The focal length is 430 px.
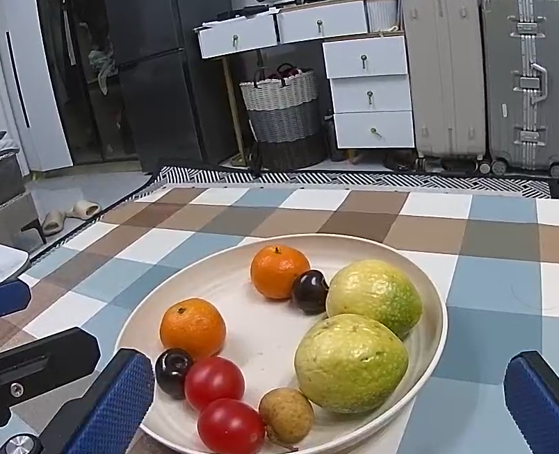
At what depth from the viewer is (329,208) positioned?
477 mm

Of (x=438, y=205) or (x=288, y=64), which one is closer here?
(x=438, y=205)

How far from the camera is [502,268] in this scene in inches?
12.30

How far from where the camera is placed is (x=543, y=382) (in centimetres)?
8.1

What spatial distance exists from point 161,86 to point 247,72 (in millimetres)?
518

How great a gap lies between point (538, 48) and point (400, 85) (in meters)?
0.66

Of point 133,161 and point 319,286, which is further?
point 133,161

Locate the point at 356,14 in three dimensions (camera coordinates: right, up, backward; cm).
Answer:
(33.7, 100.2, -180.6)

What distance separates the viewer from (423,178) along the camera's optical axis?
1.84 metres

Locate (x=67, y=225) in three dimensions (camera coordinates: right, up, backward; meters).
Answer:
(-1.170, 0.012, -2.143)

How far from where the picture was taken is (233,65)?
238.3 centimetres

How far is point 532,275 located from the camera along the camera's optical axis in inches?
11.56

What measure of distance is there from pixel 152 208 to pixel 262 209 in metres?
0.18

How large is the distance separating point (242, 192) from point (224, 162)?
2.00 meters

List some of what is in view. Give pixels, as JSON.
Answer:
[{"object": "cream plate", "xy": [165, 298]}]

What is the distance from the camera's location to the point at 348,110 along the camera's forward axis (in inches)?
78.92

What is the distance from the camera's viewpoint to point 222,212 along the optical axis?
52.7 cm
